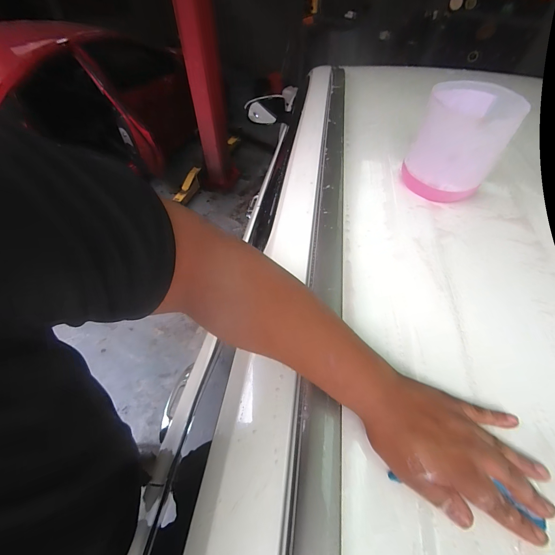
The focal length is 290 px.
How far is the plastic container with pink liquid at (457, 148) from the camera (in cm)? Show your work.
Edge pixels: (486, 82), (438, 202)
Real span ~ 23.8 cm
Span in pixels = sqrt((486 - 438)**2 + (202 - 82)**2) = 129 px
Depth = focal length * real span / span in pixels = 290 * 23.8 / 129 = 53.5 cm
